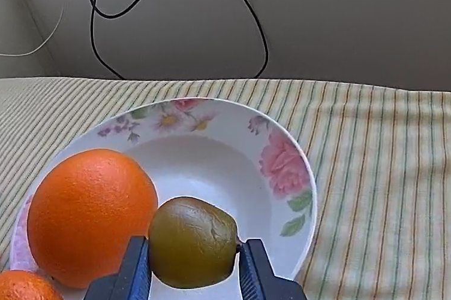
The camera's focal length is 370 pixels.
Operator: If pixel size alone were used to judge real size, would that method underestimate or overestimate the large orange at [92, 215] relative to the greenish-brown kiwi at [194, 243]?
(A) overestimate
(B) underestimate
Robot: (B)
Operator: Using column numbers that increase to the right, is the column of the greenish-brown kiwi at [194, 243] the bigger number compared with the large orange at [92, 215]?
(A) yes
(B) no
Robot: (A)
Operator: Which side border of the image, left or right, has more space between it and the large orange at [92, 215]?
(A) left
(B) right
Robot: (B)
